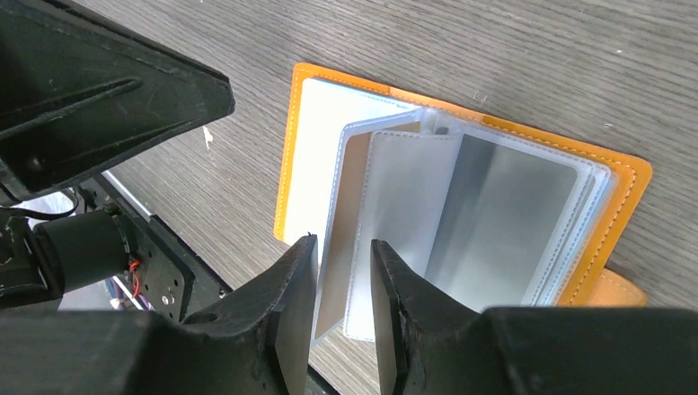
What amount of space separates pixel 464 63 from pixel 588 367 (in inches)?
5.67

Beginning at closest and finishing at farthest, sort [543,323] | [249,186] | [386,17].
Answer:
[543,323]
[386,17]
[249,186]

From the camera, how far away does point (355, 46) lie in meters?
0.183

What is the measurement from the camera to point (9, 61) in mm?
119

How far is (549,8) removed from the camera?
5.31 inches

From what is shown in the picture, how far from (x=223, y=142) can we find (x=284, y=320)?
20.0 cm

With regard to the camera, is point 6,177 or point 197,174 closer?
point 6,177

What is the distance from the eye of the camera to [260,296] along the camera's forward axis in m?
0.087

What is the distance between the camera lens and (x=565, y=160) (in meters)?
0.133

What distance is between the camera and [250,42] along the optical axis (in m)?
0.222

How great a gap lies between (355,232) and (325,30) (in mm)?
103

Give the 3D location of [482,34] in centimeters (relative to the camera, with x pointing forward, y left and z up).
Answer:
(14.9, -5.1, 6.3)

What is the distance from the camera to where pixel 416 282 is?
0.097 meters

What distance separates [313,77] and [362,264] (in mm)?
98

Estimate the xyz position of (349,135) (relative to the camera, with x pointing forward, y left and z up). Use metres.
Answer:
(0.139, 0.000, 0.022)

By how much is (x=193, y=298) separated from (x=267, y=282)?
25.9 centimetres

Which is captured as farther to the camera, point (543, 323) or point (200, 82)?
point (200, 82)

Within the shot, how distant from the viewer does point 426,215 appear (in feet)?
0.515

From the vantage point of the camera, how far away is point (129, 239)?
33.8cm

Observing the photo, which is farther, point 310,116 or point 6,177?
point 310,116

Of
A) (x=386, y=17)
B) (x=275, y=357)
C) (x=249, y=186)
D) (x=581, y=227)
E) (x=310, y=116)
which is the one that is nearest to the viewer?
(x=275, y=357)

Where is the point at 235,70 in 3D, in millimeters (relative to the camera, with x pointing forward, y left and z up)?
(234, 68, 77)
